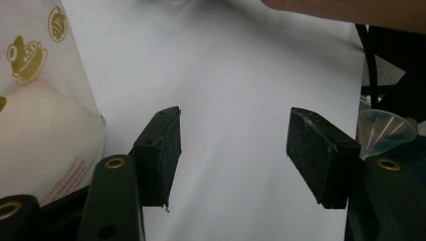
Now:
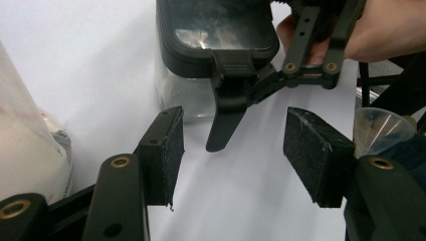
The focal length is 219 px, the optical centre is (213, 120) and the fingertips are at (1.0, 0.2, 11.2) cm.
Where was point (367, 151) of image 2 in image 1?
[369, 151]
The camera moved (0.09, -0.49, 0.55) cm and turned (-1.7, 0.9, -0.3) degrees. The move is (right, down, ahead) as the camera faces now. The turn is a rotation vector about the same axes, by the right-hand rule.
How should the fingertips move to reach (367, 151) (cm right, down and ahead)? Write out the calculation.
In image 1: (369, 151)
Lens distortion: small
With the camera's turn undone = (369, 151) rotated by (1.7, -0.9, 0.3) degrees = (363, 145)
Parallax in y = 145 − 151 = -6 px, too small to triangulate
Depth ≈ 25.7 cm
Right of the camera ≈ 18.3 cm
Down from the camera ≈ 3.6 cm
Offset = (right, down, depth) − fingertips = (18.3, 3.6, 25.7) − (1.0, 0.2, 11.2) = (17.3, 3.4, 14.5) cm
Between the fingers? no
